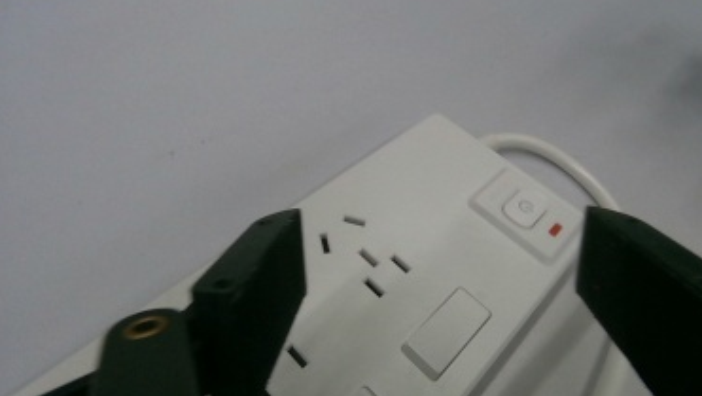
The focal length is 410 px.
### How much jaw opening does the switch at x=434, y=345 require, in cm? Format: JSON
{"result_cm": 1.3}

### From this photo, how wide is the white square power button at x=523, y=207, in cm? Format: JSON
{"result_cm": 1.2}

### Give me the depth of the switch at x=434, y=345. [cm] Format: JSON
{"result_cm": 12.3}

